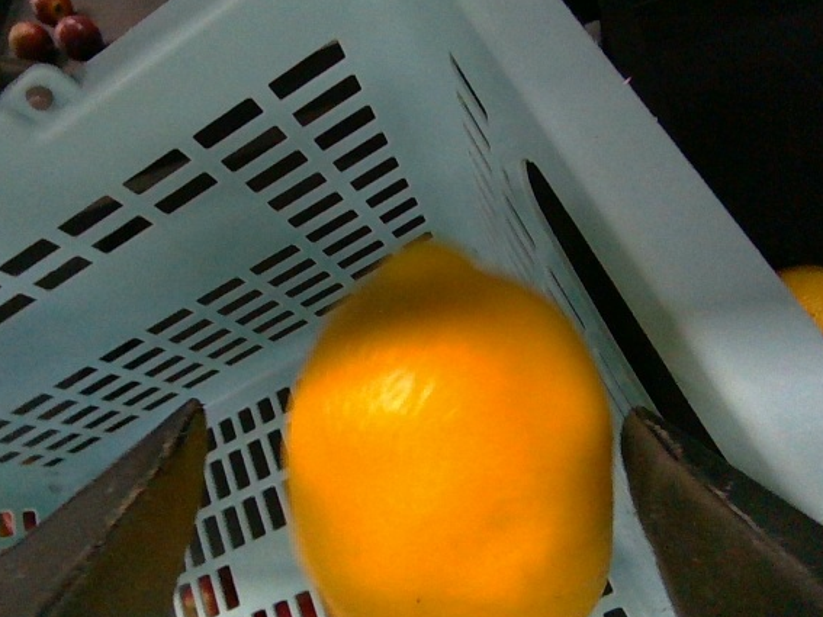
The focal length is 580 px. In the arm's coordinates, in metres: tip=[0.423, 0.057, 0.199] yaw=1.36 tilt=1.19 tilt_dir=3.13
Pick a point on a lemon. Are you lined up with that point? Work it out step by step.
Lemon: pixel (446, 447)
Spot straight below the gripper: (411, 424)
Offset right in the image ≈ 0.005 m
Offset up in the image ≈ -0.006 m
Image right, in the arm's axes = (cos(yaw), sin(yaw)) = (cos(1.36), sin(1.36)) = (0.209, 0.978)
Image up, in the arm's axes = (-sin(yaw), cos(yaw)) = (-0.978, 0.209)
Move = offset right * image right + offset up * image up = 0.005 * (0.209, 0.978) + (-0.006) * (-0.978, 0.209) = (0.007, 0.004) m
New position = tip + move = (0.423, 0.057) + (0.007, 0.004) = (0.430, 0.061) m
Length of the move = sqrt(0.007^2 + 0.004^2) = 0.008 m
Lined up (within 0.02 m)? 0.008 < 0.02, so yes
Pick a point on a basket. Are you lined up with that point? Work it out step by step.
Basket: pixel (119, 127)
Spot straight below the gripper: (411, 424)
Offset right in the image ≈ -0.087 m
Offset up in the image ≈ 0.105 m
Image right, in the arm's axes = (cos(yaw), sin(yaw)) = (cos(1.36), sin(1.36)) = (0.209, 0.978)
Image up, in the arm's axes = (-sin(yaw), cos(yaw)) = (-0.978, 0.209)
Move = offset right * image right + offset up * image up = -0.087 * (0.209, 0.978) + 0.105 * (-0.978, 0.209) = (-0.121, -0.063) m
New position = tip + move = (0.423, 0.057) + (-0.121, -0.063) = (0.302, -0.006) m
Length of the move = sqrt((-0.121)^2 + (-0.063)^2) = 0.136 m
Lined up (within 0.02 m)? 0.136 >= 0.02, so no
